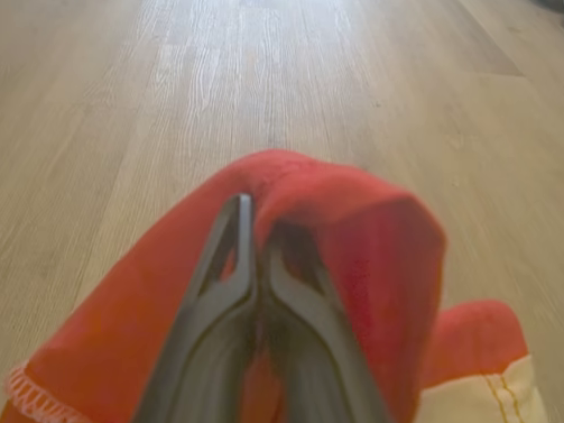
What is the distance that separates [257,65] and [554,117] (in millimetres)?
671

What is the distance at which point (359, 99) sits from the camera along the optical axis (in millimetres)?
1165

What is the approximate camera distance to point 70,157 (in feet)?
3.01

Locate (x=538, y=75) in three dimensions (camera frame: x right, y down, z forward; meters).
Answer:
(0.642, -0.341, 1.344)

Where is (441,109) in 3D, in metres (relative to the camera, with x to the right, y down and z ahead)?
(0.340, -0.221, 1.162)

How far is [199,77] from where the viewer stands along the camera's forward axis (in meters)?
1.16

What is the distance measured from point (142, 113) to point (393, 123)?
49.7cm

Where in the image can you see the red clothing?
[370, 250]

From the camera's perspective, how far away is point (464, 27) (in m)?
1.55

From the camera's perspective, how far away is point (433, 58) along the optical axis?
135.6 cm

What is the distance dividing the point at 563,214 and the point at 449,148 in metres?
0.23

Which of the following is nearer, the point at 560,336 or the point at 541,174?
the point at 560,336

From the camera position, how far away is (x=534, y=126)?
1.15 m

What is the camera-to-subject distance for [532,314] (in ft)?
2.50

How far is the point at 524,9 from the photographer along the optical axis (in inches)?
67.92

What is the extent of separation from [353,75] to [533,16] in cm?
83.0
